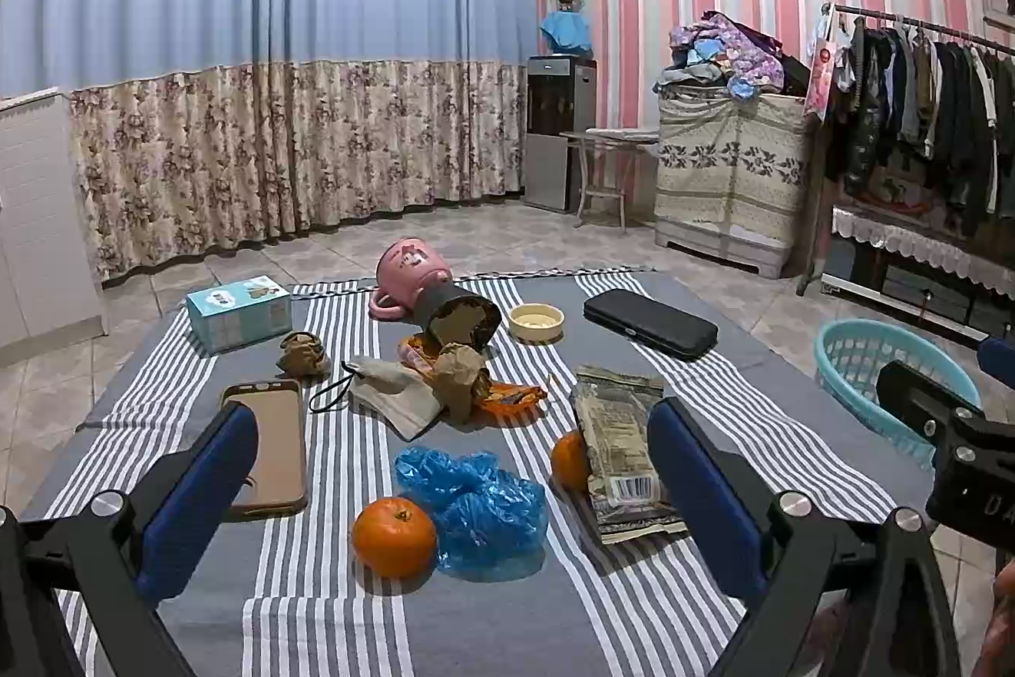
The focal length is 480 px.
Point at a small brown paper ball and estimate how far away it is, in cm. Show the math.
Pixel: (302, 354)
Edge pixels: (279, 346), (330, 368)
Apparent size = sqrt((330 - 279)**2 + (368 - 346)**2) = 56 px
Physical size ~ 5.2 cm
Distance from the camera = focal length * physical size / apparent size = 480 * 5.2 / 56 = 44.6 cm
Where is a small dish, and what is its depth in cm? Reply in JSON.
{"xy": [535, 322], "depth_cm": 52.2}
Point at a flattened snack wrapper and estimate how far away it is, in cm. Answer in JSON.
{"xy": [619, 450], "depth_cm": 26.0}
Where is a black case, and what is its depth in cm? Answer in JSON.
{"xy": [650, 323], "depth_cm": 49.3}
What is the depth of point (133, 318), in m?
1.603
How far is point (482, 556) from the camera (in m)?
0.228
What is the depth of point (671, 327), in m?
0.485
